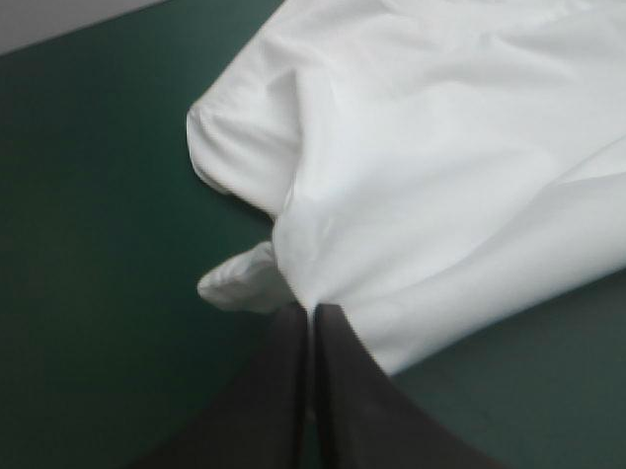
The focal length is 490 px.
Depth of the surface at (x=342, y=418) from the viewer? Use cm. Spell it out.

seven centimetres

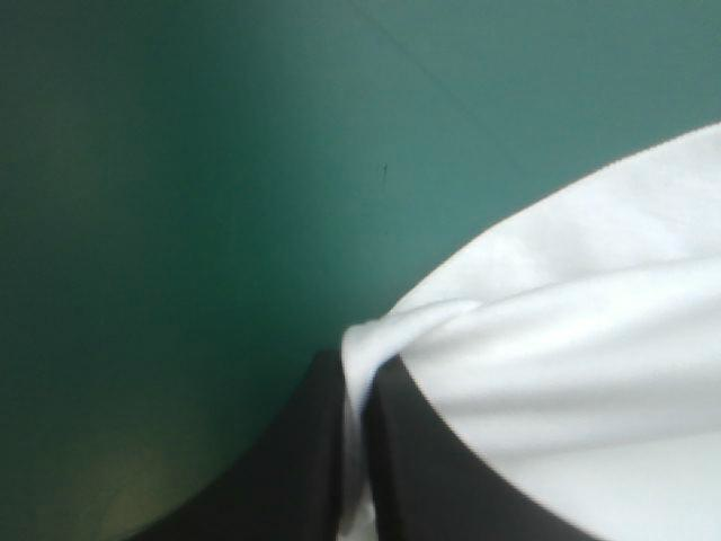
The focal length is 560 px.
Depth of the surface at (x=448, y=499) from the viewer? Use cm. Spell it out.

seven centimetres

